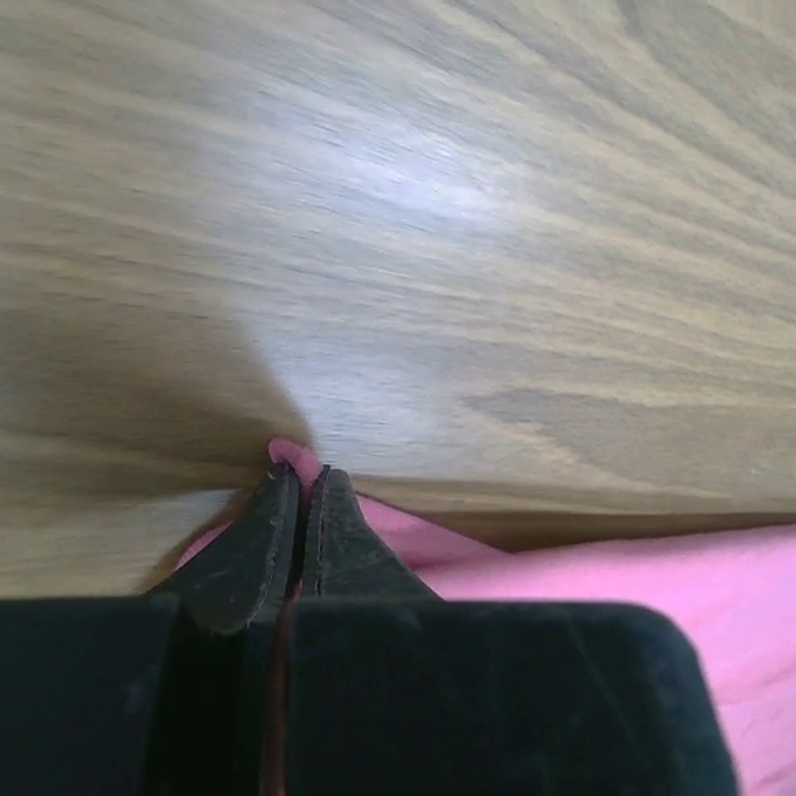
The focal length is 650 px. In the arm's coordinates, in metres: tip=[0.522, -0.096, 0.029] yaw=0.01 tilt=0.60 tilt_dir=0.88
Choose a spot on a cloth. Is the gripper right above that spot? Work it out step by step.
Cloth: at (765, 601)
Spot straight below the gripper: (300, 464)
Offset right in the image ≈ 0.202 m
Offset up in the image ≈ -0.113 m
Image right, in the arm's axes = (cos(yaw), sin(yaw)) = (cos(0.01), sin(0.01)) = (1.000, 0.010)
Image up, in the arm's axes = (-sin(yaw), cos(yaw)) = (-0.010, 1.000)
Move = offset right × image right + offset up × image up = 0.202 × (1.000, 0.010) + (-0.113) × (-0.010, 1.000) = (0.203, -0.111) m
Target = tip + move = (0.522, -0.096) + (0.203, -0.111) = (0.725, -0.207) m
Distance to move = √(0.203² + (-0.111)²) = 0.231 m
Lined up (within 0.02 m)? 0.231 ≥ 0.02, so no
